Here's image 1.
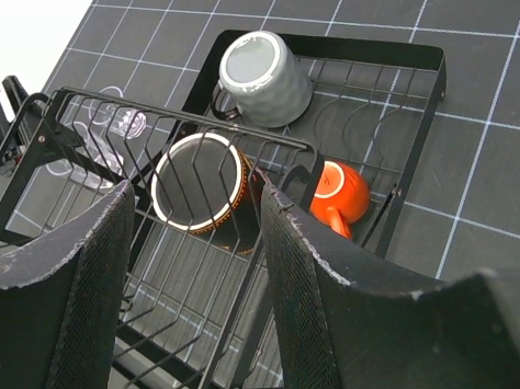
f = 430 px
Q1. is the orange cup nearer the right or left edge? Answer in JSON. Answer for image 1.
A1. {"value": "right"}

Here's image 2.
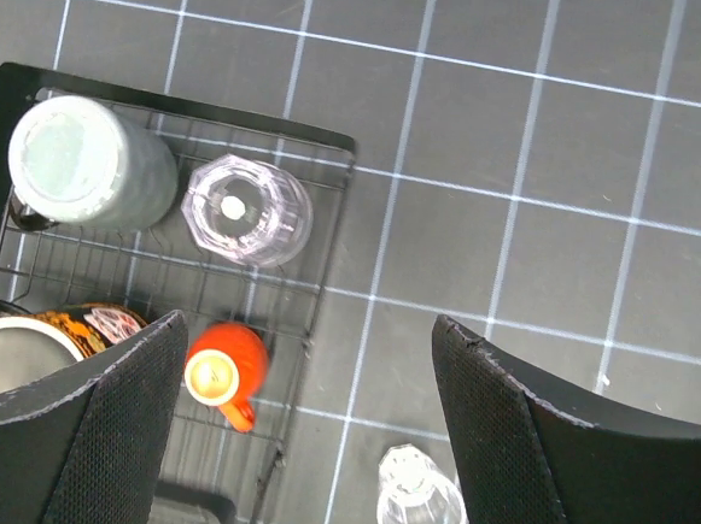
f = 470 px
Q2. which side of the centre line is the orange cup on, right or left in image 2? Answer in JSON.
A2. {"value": "left"}

